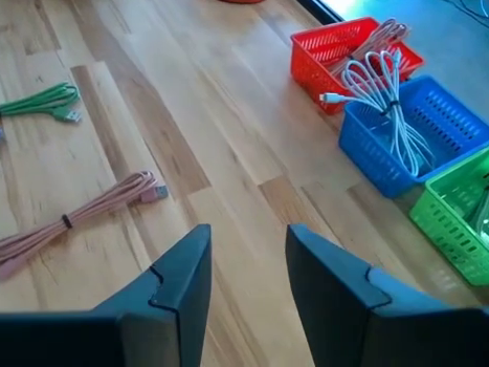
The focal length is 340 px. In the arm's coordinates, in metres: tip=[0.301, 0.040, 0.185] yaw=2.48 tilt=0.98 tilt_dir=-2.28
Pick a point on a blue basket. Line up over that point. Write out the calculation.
Blue basket: pixel (458, 134)
Where the gripper would land: (217, 347)
Gap right in the picture ≈ 0.294 m
Gap up in the picture ≈ 0.241 m
Picture right, in the arm's axes = (cos(yaw), sin(yaw)) = (cos(2.48), sin(2.48)) = (-0.789, 0.614)
Picture up, in the arm's axes = (-sin(yaw), cos(yaw)) = (-0.614, -0.789)
Move = gap right · picture right + gap up · picture up = 0.294 · (-0.789, 0.614) + 0.241 · (-0.614, -0.789) = (-0.380, -0.010) m
Goal = tip + move = (0.301, 0.040) + (-0.380, -0.010) = (-0.079, 0.030) m
Distance to move = √((-0.380)² + (-0.010)²) = 0.380 m
Lined up before the move (within 0.02 m)? 0.380 ≥ 0.02, so no
